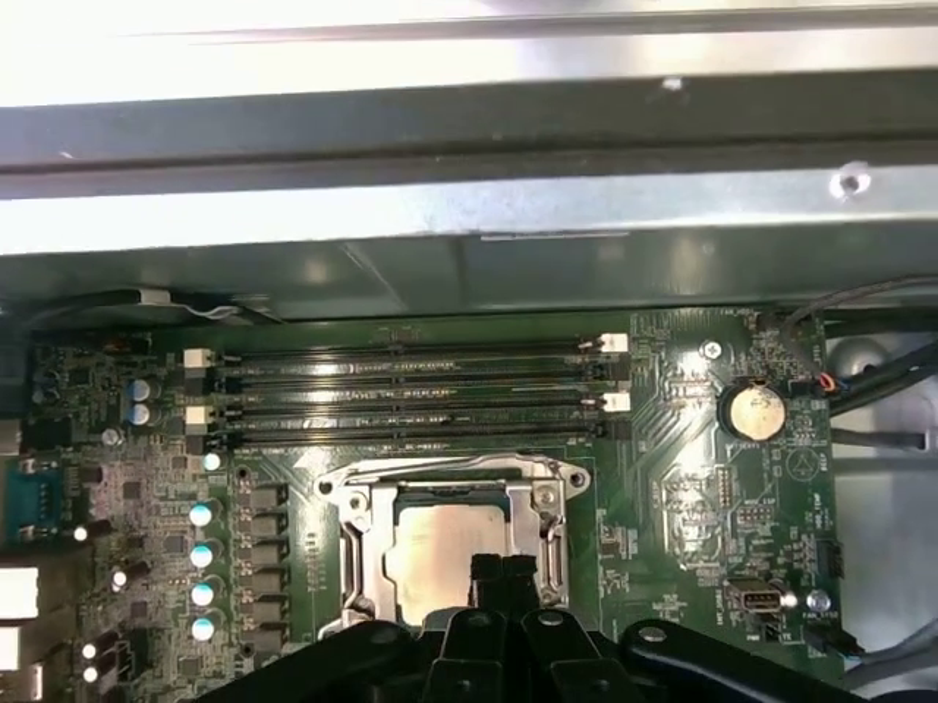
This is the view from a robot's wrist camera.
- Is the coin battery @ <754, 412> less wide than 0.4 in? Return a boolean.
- false
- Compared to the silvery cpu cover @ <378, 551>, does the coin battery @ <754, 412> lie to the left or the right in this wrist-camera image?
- right
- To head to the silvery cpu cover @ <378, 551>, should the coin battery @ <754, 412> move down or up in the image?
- down
